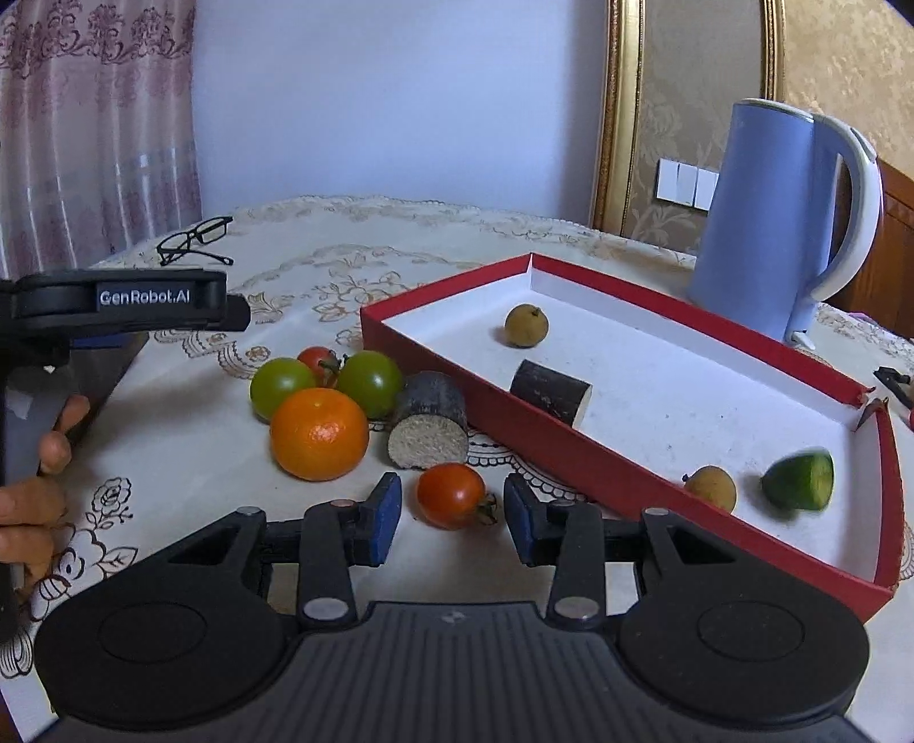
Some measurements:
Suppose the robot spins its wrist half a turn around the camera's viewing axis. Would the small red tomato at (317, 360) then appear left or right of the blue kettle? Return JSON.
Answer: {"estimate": "right"}
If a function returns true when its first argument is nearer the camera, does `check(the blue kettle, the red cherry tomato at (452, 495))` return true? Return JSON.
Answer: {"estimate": "no"}
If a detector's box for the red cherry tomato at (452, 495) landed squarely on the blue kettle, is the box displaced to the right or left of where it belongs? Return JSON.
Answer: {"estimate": "right"}
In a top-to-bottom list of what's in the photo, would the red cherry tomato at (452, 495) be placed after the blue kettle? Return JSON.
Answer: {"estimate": "yes"}
